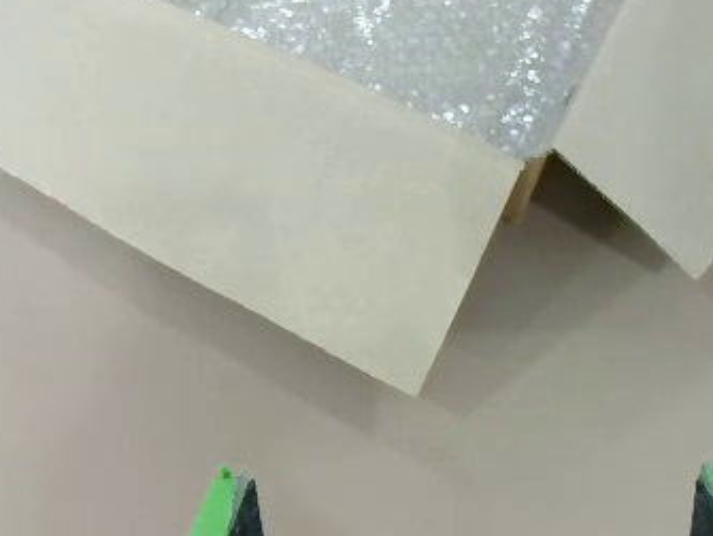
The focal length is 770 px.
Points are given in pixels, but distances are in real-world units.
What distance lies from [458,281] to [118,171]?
0.193 metres

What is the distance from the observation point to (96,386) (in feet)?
1.406

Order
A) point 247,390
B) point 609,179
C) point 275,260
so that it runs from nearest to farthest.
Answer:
point 609,179 → point 275,260 → point 247,390

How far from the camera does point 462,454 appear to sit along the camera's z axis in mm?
395

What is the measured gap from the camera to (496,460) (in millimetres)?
392

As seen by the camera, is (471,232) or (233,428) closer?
(471,232)

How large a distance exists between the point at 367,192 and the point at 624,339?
161mm

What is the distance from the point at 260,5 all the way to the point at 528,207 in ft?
0.675

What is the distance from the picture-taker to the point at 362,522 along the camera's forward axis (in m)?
0.394

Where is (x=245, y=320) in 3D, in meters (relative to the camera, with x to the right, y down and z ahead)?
(-0.062, 0.029, 0.426)

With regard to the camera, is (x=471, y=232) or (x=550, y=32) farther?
(x=550, y=32)

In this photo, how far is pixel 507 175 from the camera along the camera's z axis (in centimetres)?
33.9

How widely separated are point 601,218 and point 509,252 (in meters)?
0.055

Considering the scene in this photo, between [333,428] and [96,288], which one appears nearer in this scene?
[333,428]

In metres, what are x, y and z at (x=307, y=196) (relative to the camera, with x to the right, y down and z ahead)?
(-0.024, -0.034, 0.371)

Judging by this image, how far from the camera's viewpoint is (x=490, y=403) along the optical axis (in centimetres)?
39.9

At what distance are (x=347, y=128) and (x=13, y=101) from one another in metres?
0.210

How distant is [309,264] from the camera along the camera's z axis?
37.8 centimetres

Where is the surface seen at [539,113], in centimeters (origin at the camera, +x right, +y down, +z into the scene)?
(10.1, -8.7, 41.6)

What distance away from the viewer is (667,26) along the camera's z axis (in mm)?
335

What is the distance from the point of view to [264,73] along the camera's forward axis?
0.368 metres

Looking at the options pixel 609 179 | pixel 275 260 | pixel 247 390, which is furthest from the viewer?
pixel 247 390

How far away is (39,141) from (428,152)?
0.750 feet
